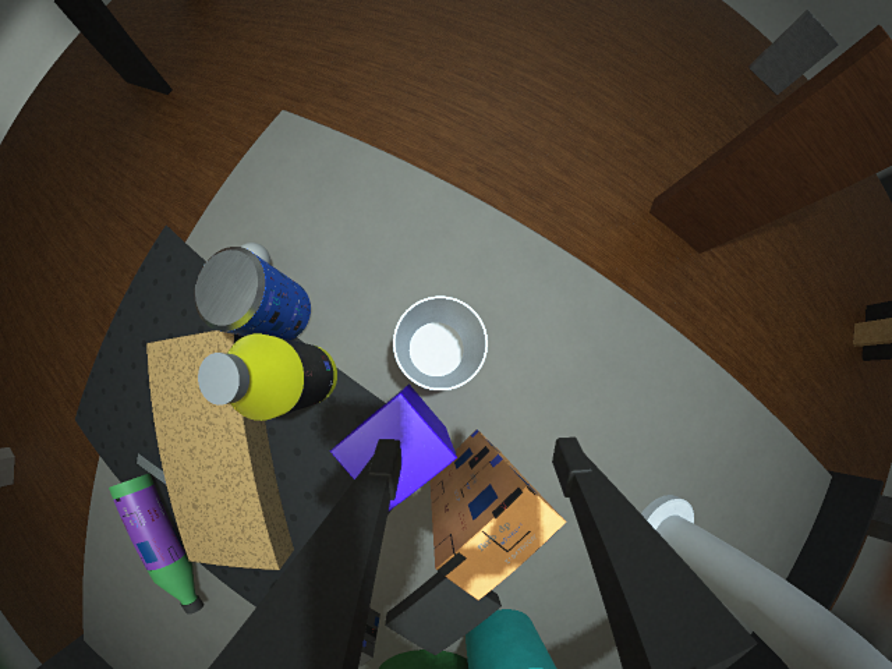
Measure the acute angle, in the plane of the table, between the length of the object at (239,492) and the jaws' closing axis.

82°

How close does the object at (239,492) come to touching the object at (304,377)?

3 cm

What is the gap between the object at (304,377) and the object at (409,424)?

4 cm

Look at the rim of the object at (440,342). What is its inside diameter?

7 cm

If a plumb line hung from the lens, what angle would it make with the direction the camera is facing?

6°

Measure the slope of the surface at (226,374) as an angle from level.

0°

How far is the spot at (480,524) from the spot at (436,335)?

21 cm

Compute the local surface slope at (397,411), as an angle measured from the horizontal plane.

0°

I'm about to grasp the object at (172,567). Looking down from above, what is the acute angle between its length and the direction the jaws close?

68°

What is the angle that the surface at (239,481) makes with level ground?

0°

